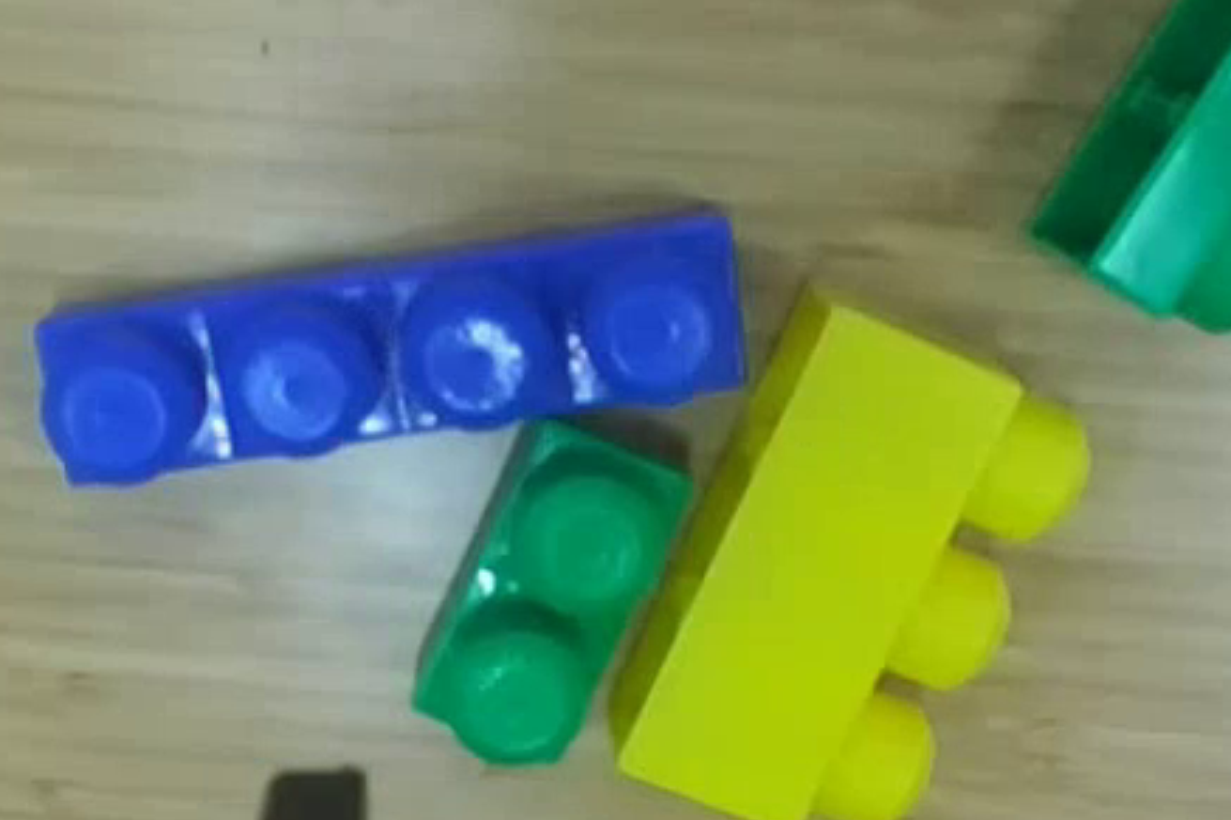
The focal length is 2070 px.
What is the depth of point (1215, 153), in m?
0.351
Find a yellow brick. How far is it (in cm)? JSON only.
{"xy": [826, 590], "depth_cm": 37.7}
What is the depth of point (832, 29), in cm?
37.8
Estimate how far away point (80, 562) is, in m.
0.408
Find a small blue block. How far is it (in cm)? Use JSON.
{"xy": [300, 364], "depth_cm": 36.0}
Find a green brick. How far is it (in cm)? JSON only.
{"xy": [561, 567], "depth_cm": 37.6}
